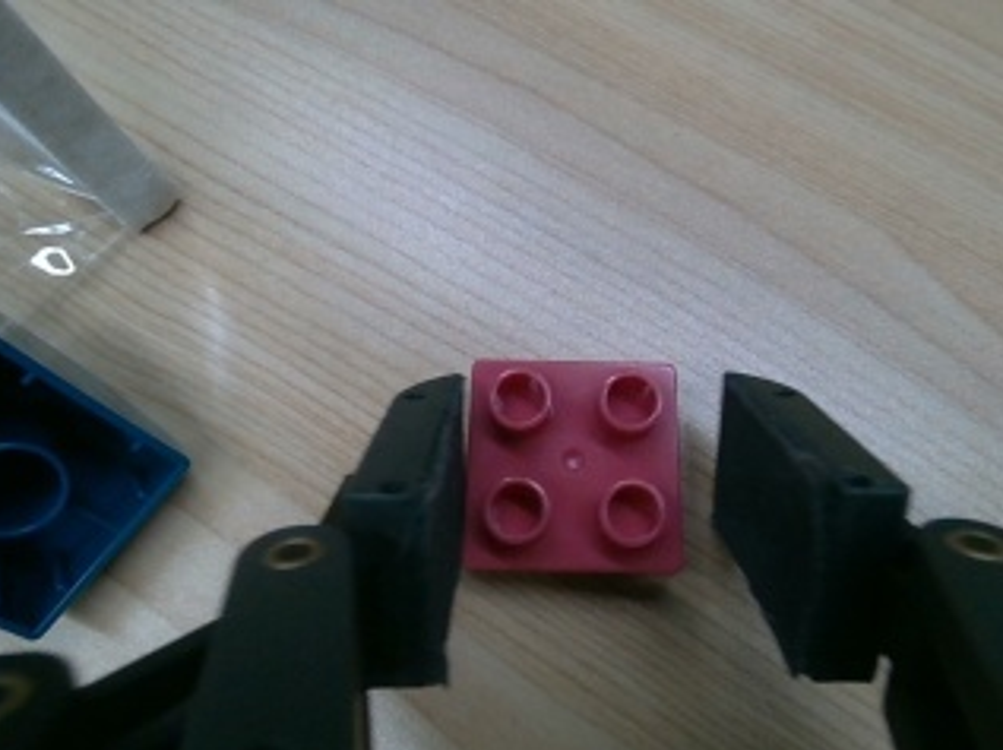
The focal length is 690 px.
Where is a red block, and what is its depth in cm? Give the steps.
Location: (574, 511)
Opposite edges: (573, 572), (579, 363)
Span in pixels = √((579 - 573)² + (572 - 363)²) = 209 px
Real span ≈ 2.8 cm
Depth = focal length · real span / span in pixels = 690 · 2.8 / 209 = 9.2 cm
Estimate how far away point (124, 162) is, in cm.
11.4
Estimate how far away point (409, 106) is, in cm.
13.3
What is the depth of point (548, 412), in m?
0.09
